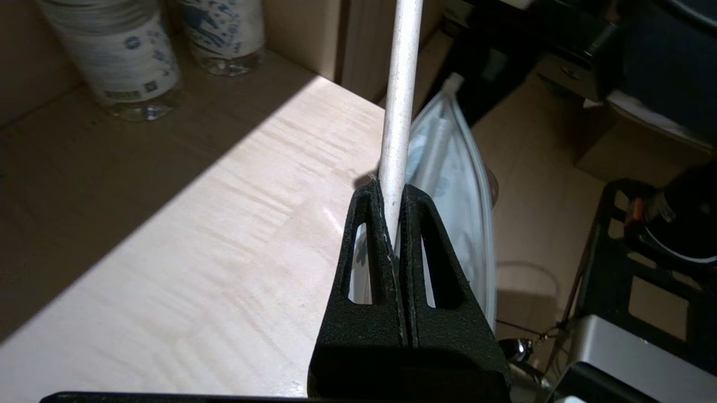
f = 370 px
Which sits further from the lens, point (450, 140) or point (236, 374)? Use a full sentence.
Between point (236, 374) and point (450, 140), the object deeper in the scene is point (236, 374).
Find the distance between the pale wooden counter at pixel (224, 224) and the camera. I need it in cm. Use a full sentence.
Measured from the camera, the pale wooden counter at pixel (224, 224) is 26.2 cm away.
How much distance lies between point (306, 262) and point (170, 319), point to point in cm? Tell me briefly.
Straight-line distance, point (306, 262) to point (170, 319): 9.1 cm.
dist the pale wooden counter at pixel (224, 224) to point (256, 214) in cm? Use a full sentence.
Measured in 3D, the distance from the pale wooden counter at pixel (224, 224) to point (256, 214) is 2.3 cm.
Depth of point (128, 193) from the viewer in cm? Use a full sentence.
Point (128, 193) lies at roughly 26.2 cm from the camera.
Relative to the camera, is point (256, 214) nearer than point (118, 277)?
No.
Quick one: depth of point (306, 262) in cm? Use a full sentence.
The range from the camera to point (306, 262) is 25.7 cm.
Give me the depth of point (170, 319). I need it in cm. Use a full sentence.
The estimated depth of point (170, 319) from the camera is 22.2 cm.
